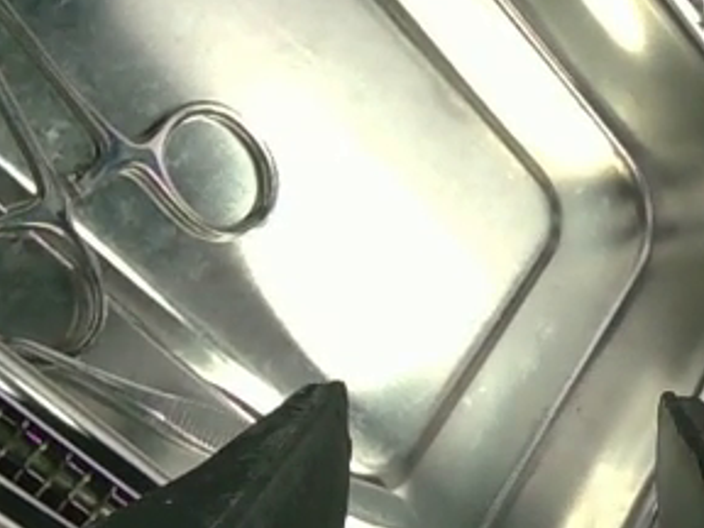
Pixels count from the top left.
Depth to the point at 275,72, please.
The depth is 23.3 centimetres.
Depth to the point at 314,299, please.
The depth is 23.3 centimetres.
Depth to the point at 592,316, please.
The depth is 27.2 centimetres.
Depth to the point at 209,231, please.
The depth is 22.2 centimetres.
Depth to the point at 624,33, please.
The depth is 25.0 centimetres.
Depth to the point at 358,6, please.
The depth is 24.4 centimetres.
